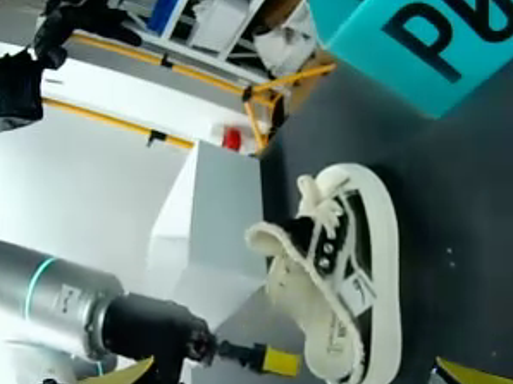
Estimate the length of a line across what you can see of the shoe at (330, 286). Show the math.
Real span ~ 13.4 cm
Edges: (277, 306), (398, 261)
Span in the image = sqrt((398 - 277)**2 + (306 - 261)**2) = 129 px
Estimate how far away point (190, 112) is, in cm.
229.2
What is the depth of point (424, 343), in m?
0.316
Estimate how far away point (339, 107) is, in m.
0.541
